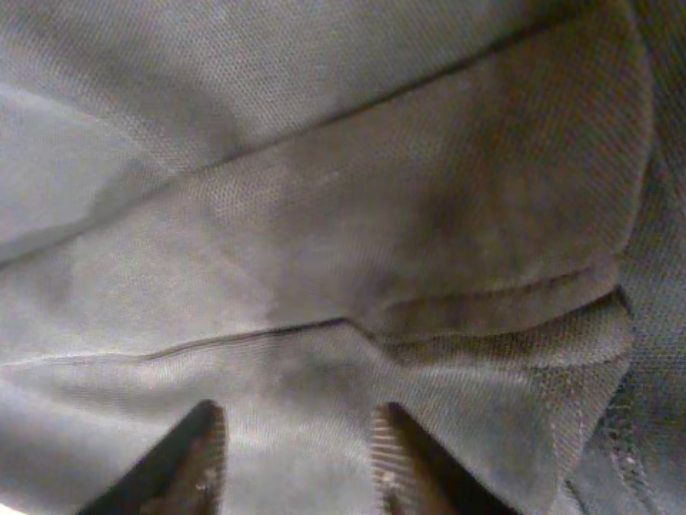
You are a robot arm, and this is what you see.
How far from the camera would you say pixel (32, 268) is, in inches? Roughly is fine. 5 inches
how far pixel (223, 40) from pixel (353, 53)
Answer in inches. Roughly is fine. 1 inch
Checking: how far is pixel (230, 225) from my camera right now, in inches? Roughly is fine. 4 inches
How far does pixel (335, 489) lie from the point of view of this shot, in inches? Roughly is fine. 6 inches
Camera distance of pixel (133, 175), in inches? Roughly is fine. 4 inches
